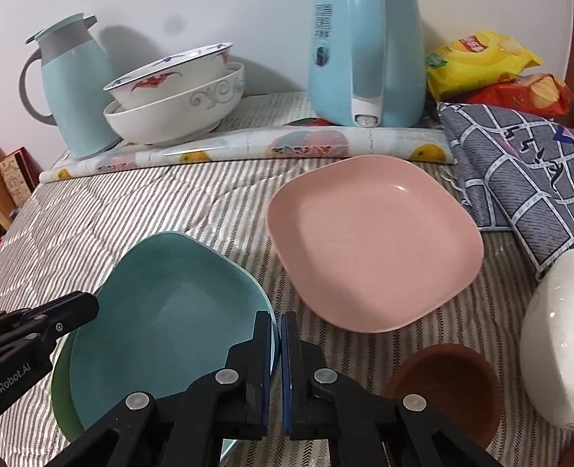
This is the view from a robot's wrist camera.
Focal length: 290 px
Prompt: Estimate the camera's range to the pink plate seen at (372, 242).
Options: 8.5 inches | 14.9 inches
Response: 8.5 inches

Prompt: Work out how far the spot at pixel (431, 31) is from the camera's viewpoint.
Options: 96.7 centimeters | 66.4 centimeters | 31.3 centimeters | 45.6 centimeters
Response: 31.3 centimeters

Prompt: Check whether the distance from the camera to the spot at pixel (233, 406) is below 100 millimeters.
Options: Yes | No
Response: Yes

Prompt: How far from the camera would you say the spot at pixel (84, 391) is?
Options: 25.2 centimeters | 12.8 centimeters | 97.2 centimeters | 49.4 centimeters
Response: 12.8 centimeters

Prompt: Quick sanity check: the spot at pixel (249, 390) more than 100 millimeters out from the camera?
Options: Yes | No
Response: No

